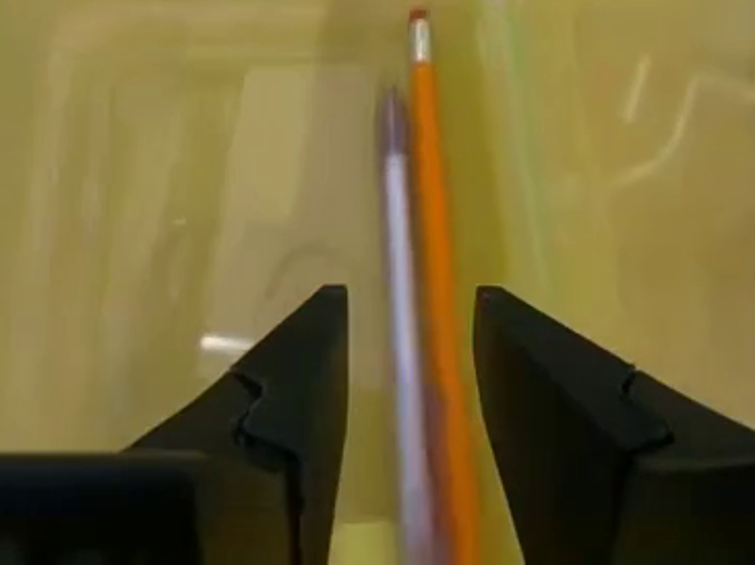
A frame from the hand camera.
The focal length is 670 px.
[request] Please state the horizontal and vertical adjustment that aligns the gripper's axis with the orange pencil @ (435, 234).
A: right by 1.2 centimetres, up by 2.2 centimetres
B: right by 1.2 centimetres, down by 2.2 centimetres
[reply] B: right by 1.2 centimetres, down by 2.2 centimetres
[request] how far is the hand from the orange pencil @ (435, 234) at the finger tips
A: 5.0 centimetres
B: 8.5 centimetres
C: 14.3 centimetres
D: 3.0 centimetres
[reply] B: 8.5 centimetres
